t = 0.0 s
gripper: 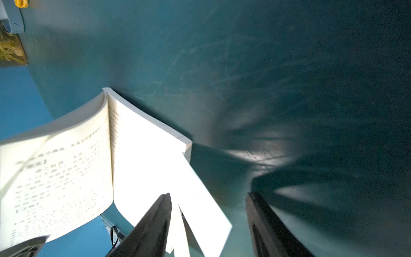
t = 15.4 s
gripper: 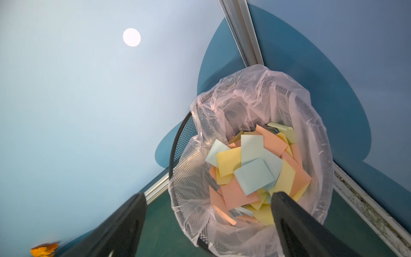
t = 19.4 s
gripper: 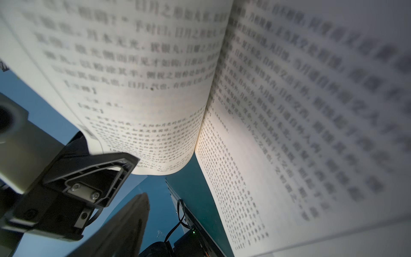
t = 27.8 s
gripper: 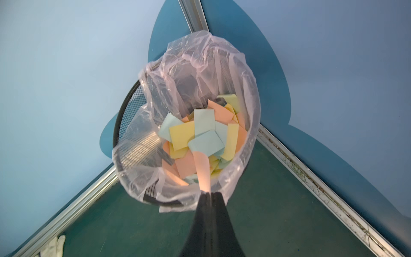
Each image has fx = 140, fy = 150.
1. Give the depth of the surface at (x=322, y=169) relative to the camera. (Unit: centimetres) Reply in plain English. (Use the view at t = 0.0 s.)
It's roughly 7.0 centimeters from the lens.
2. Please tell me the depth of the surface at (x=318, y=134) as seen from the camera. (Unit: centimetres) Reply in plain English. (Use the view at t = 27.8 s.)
The camera is 27.7 centimeters from the surface at (x=318, y=134).
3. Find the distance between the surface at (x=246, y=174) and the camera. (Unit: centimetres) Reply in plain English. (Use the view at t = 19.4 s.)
Somewhere near 10.8 centimeters.
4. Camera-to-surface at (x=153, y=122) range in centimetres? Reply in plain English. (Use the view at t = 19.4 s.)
About 8.4 centimeters.
